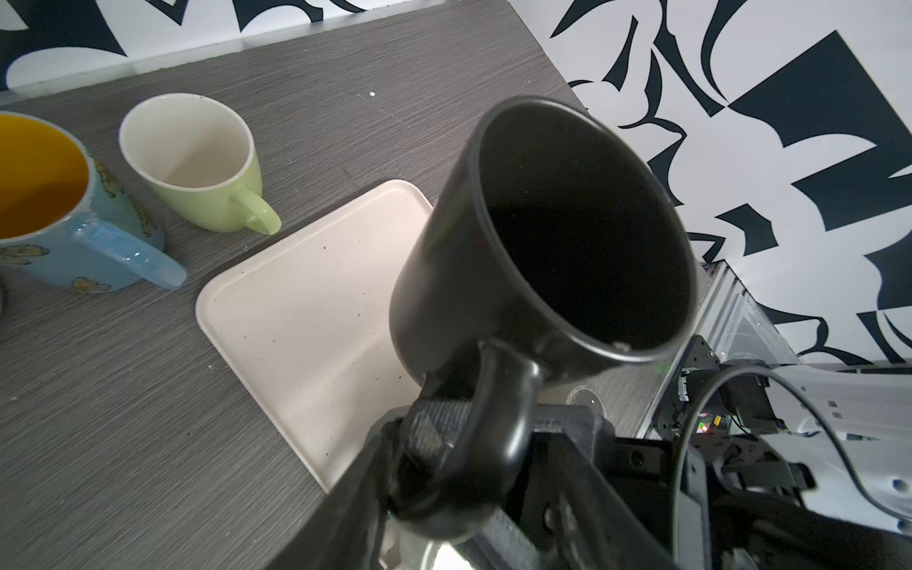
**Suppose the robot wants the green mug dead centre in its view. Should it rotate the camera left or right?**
left

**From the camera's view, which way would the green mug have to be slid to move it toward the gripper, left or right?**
right

